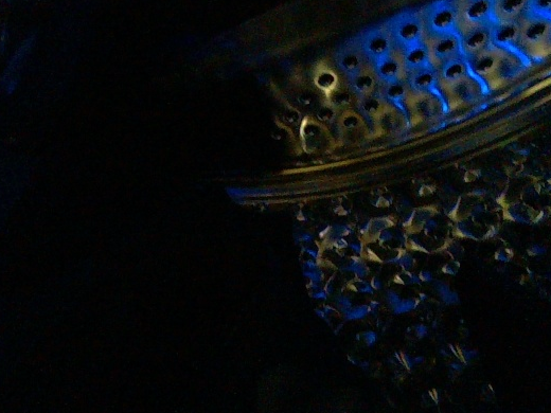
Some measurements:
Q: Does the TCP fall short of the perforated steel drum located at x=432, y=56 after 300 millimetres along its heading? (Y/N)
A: N
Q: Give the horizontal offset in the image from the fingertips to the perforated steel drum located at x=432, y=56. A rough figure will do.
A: Something like 126 millimetres to the right.
